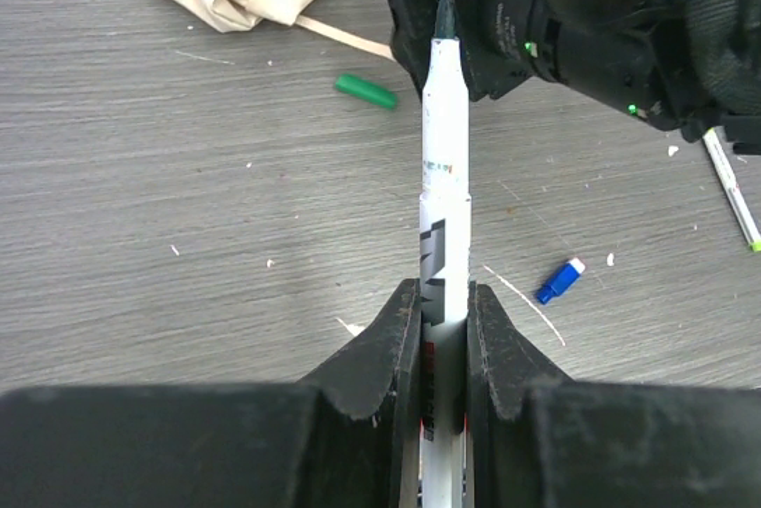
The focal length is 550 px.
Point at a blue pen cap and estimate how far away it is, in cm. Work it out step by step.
Pixel: (560, 280)
Edges: (540, 301), (581, 260)
Span in the image = √((581 - 540)² + (301 - 260)²) = 58 px
True span ≈ 4.0 cm
Distance from the camera = focal length × true span / span in the image = 550 × 4.0 / 58 = 37.9 cm
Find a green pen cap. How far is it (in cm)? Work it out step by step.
Pixel: (367, 93)
Edges: (337, 79), (396, 101)
Span in the image = √((396 - 337)² + (101 - 79)²) = 63 px
True span ≈ 4.2 cm
Distance from the camera = focal length × true span / span in the image = 550 × 4.2 / 63 = 36.7 cm
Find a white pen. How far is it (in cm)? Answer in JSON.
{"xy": [445, 172], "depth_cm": 9.9}
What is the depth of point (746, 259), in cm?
42.8
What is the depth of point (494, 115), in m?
0.40
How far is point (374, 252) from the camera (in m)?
0.36
